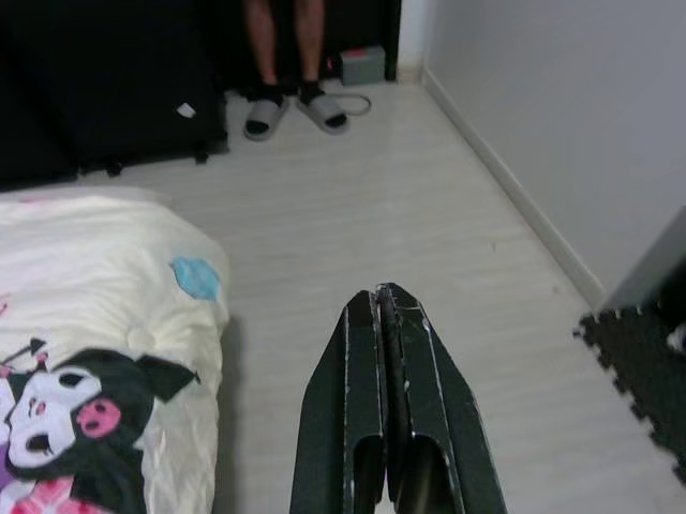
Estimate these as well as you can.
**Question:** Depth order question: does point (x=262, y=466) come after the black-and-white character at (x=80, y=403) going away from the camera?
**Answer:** Yep

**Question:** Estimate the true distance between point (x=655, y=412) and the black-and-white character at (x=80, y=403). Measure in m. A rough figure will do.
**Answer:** 0.99 m or so.

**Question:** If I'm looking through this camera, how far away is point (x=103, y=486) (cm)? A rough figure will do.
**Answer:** Roughly 39 cm from the viewpoint.

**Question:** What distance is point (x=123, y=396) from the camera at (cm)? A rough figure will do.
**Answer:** It's about 45 cm away.

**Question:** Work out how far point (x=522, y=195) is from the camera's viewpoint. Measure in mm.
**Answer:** 1245 mm or so.

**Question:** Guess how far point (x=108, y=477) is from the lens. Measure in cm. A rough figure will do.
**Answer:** Somewhere near 39 cm.

